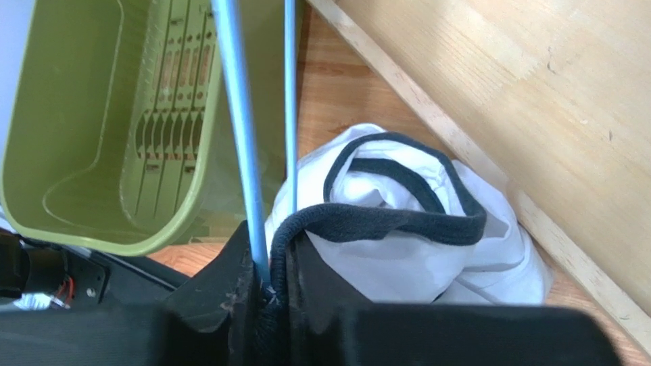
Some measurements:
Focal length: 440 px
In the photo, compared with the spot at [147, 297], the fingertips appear higher.
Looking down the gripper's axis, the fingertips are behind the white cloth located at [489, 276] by 0.063 metres.
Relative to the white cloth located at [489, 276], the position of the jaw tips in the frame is higher.
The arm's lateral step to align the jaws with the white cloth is 0.154 metres right.
